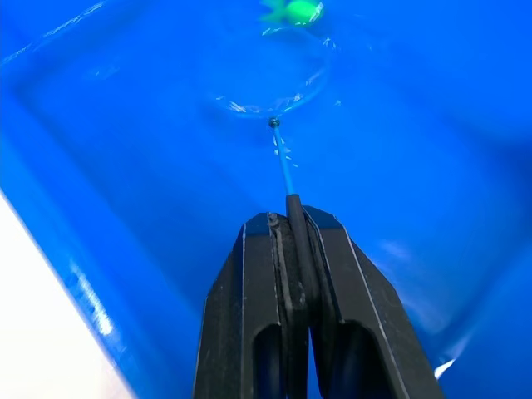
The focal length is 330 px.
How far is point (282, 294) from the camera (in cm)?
6.1
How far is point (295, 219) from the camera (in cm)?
7.9
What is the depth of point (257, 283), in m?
0.06
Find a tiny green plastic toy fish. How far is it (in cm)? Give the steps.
Location: (296, 14)
Edge pixels: (272, 12), (322, 12)
Span in the image = 322 − 272 = 50 px
Real span ≈ 3.0 cm
Distance = focal length × real span / span in the image = 330 × 3.0 / 50 = 19.8 cm
